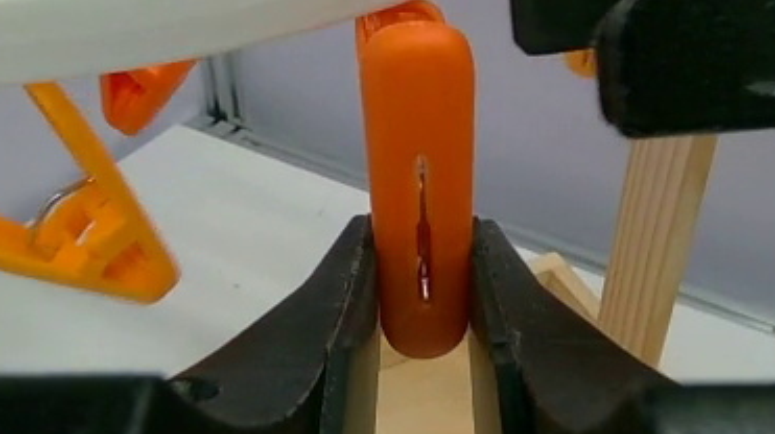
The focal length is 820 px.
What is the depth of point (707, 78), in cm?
7.7
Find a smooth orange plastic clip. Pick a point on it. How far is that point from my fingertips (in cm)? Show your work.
Where the fingertips would meet: at (431, 242), depth ~ 14.9 cm
Smooth orange plastic clip: at (418, 67), depth ~ 11.2 cm
Forward = object depth - fingertip depth = 11.2 - 14.9 = -3.7 cm
Right of the fingertips ~ -0.1 cm
Down from the fingertips ~ -2.9 cm
Straight-line distance = sqrt(forward**2 + right**2 + down**2) = sqrt((-3.7)**2 + (-0.1)**2 + (-2.9)**2) = 4.7 cm
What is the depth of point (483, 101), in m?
0.76
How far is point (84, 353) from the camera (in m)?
0.60
